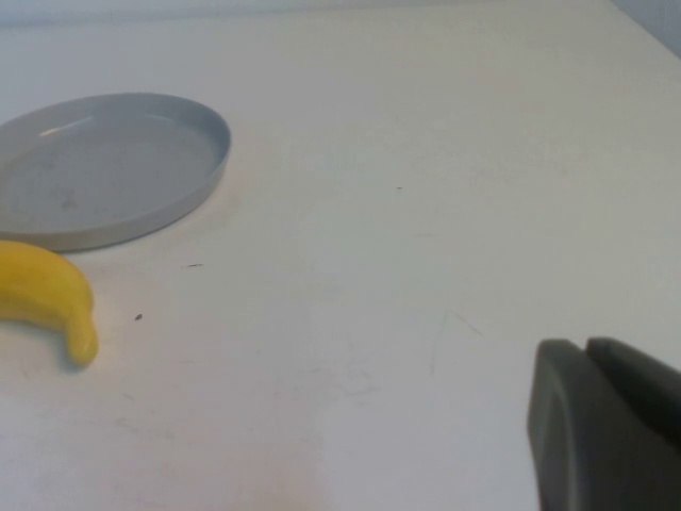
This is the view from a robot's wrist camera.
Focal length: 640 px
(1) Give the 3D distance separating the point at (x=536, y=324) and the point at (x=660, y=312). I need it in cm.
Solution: The real-world distance between the point at (x=536, y=324) and the point at (x=660, y=312) is approximately 6.6 centimetres.
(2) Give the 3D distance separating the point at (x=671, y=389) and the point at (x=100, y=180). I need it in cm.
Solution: The real-world distance between the point at (x=671, y=389) and the point at (x=100, y=180) is approximately 42.9 centimetres.
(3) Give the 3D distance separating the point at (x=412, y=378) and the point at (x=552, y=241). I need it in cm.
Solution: The real-world distance between the point at (x=412, y=378) and the point at (x=552, y=241) is approximately 14.5 centimetres.
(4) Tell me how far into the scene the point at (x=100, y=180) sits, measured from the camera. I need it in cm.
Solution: The distance from the camera to the point at (x=100, y=180) is 45.7 centimetres.
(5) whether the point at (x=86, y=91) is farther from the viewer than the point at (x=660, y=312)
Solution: Yes
